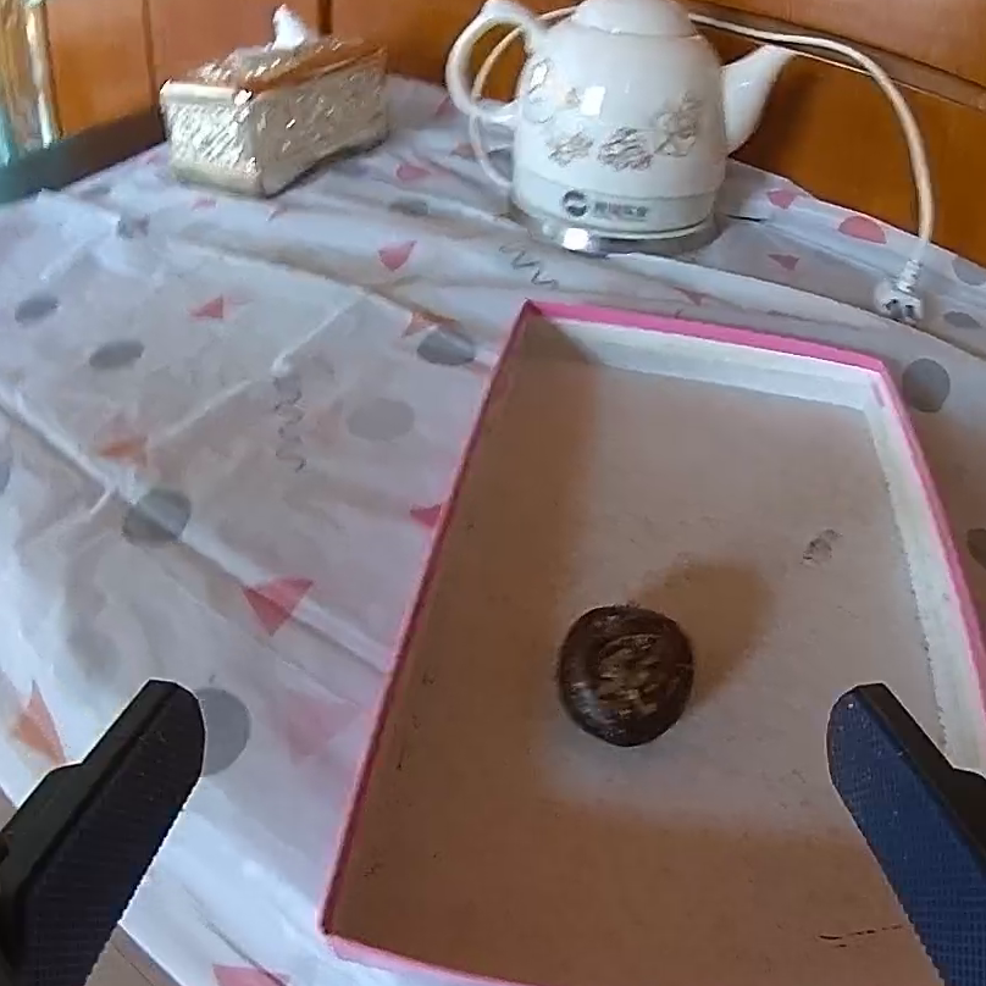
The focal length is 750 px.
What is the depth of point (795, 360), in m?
0.36
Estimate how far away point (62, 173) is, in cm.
60.8
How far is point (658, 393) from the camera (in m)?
0.36
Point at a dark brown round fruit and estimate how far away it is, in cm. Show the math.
Pixel: (625, 675)
Edge pixels: (557, 676), (692, 676)
Apparent size = 692 − 557 = 135 px
True size ≈ 4.1 cm
Depth = focal length × true size / apparent size = 750 × 4.1 / 135 = 22.8 cm
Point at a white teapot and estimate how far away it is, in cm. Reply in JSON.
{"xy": [625, 120], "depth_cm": 42.7}
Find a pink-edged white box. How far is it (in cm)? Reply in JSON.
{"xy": [734, 482], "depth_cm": 31.4}
